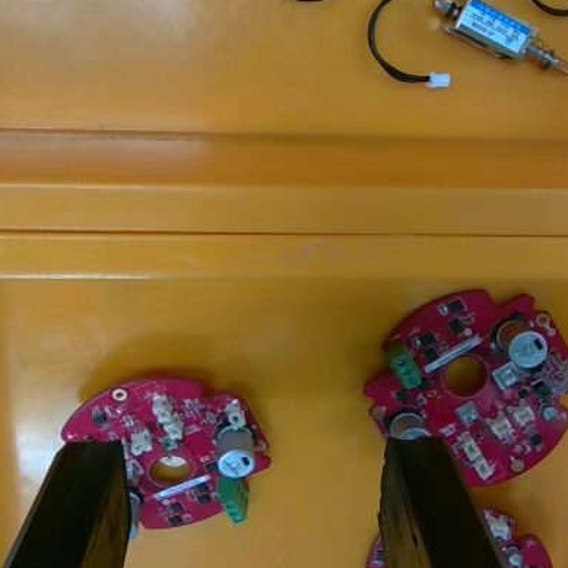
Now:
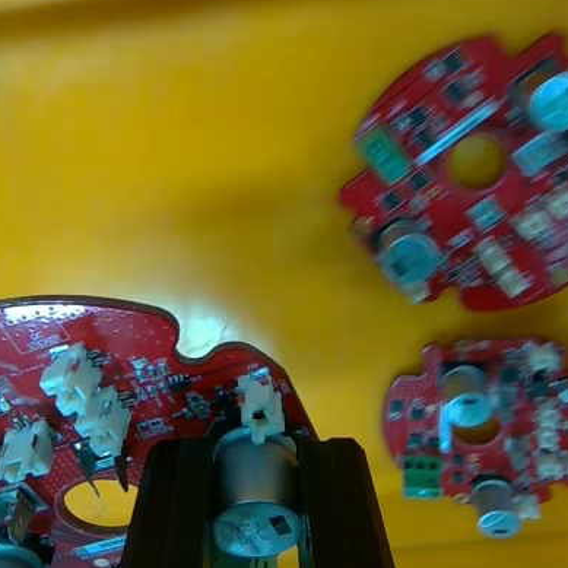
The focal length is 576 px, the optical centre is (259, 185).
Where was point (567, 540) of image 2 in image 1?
out of view
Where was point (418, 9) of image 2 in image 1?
[436, 268]
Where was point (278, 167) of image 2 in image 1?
[322, 360]
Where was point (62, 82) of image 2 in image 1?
[179, 282]
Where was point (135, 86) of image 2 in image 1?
[231, 292]
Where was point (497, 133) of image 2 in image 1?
[480, 358]
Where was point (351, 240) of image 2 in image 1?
[366, 419]
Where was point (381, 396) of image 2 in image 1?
[369, 545]
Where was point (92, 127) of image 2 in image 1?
[193, 315]
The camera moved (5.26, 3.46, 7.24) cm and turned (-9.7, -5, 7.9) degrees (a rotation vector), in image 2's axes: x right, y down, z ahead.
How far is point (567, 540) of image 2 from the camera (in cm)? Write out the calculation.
Same point in image 1: out of view, so can't triangulate
Estimated depth ≈ 26.6 cm
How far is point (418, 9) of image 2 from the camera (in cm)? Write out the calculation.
Same point in image 1: (436, 268)
Lens distortion: small
Without the rotation = (436, 268) rotated by (9.7, 5, -7.9) degrees = (495, 142)
Shift in y = 142 - 9 = 133 px
Pixels from centre = 142 - 185 = -43 px
Depth = (focal length · move down - pixels from centre · move ahead) / shift = (576 · 3.46 - (-43) · 7.24) / 133 = (1992.96 - (-311.32)) / 133 = 2304.28 / 133 = 17.3 cm
